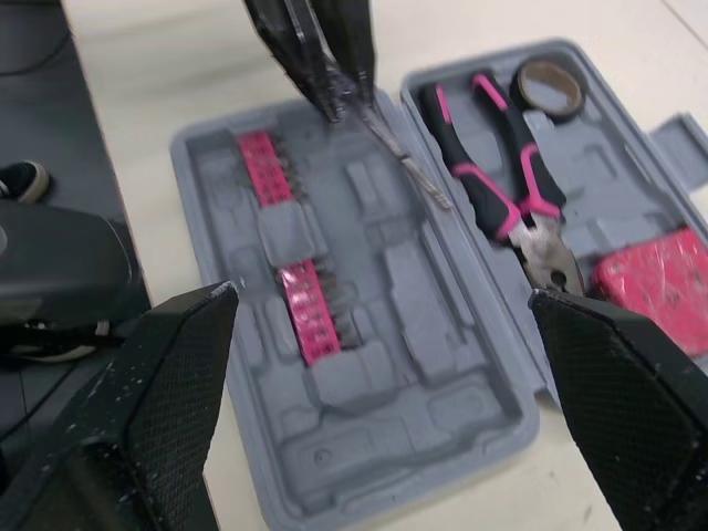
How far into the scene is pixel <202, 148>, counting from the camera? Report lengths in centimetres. ~23.3 cm
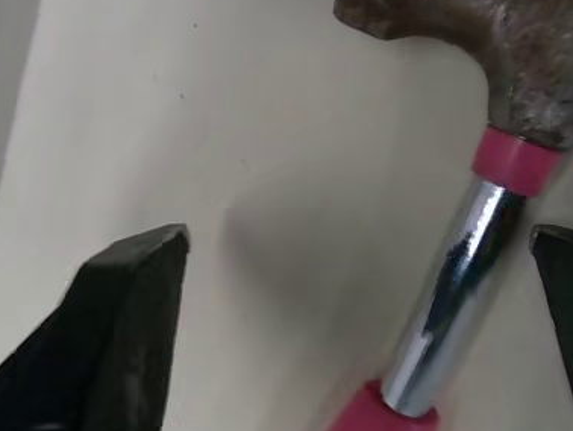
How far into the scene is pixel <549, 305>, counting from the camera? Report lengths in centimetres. ~9.5 cm
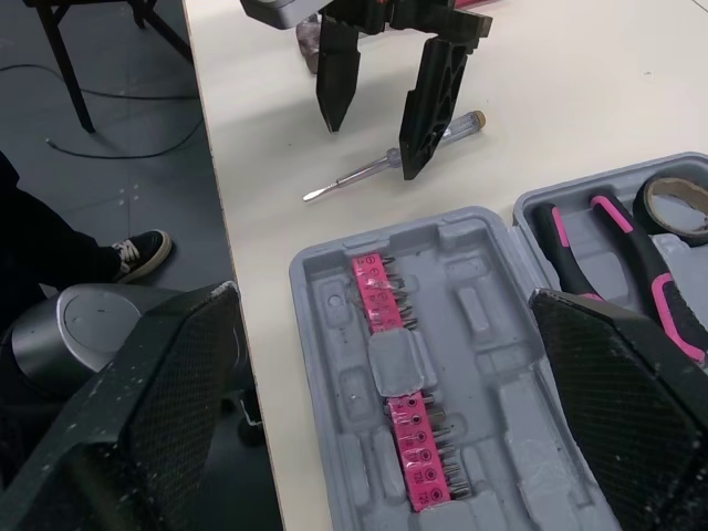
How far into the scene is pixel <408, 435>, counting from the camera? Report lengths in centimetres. ~19.3 cm
